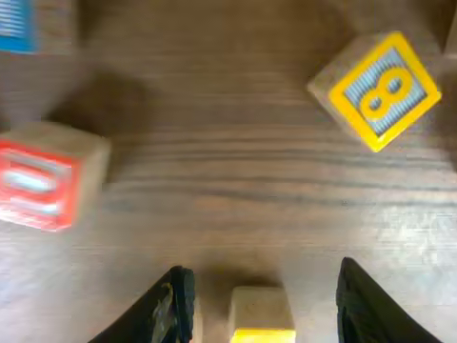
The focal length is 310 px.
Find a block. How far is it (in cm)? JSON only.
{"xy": [46, 158], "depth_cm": 10.7}
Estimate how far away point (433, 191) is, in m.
0.157
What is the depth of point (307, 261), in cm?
16.7
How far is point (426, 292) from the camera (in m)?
0.180
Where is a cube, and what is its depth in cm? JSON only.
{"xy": [373, 89], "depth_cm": 10.5}
